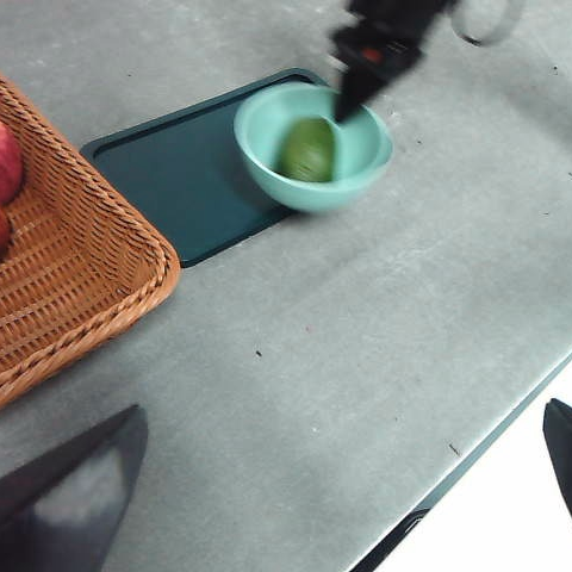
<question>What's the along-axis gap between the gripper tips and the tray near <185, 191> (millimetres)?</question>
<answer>381 mm.</answer>
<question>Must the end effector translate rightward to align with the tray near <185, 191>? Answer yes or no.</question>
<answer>No.</answer>
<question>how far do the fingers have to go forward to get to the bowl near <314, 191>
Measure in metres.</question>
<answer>0.345 m.</answer>
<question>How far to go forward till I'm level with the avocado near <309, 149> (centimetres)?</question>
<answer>38.5 cm.</answer>
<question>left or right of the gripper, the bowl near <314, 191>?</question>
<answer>Left.</answer>
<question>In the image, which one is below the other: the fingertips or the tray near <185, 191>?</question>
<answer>The fingertips.</answer>
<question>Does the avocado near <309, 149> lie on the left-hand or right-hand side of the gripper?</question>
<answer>Left.</answer>
